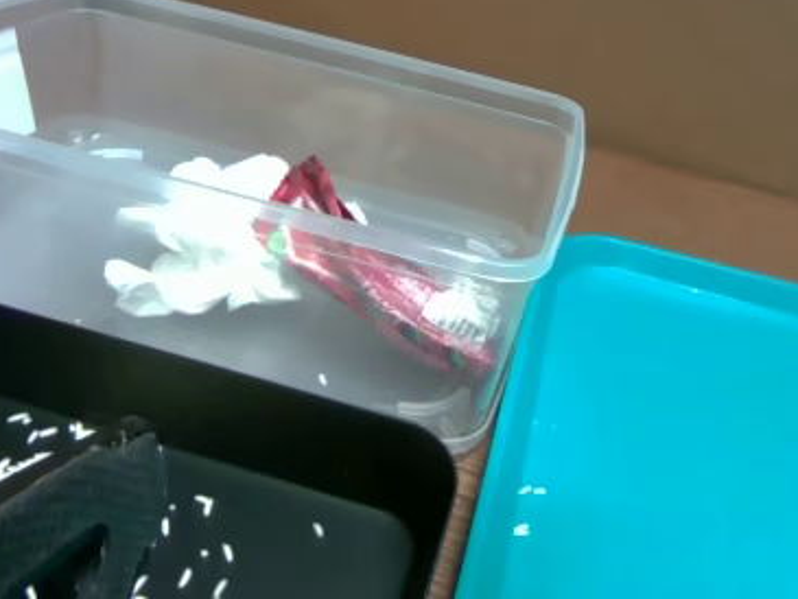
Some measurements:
1. Before grasping the black tray at (326, 479), should you move the gripper right?
No.
2. In which direction and by how much should the end effector translate sideways to align with the white tissue at (215, 267)?
12.1 centimetres left.
3. how far do I still have to push forward to be even with the black tray at (326, 479)
About 12.6 centimetres.
4. How far past the fingertips, in the pointing direction, is the white tissue at (215, 267)?
About 18.2 centimetres.
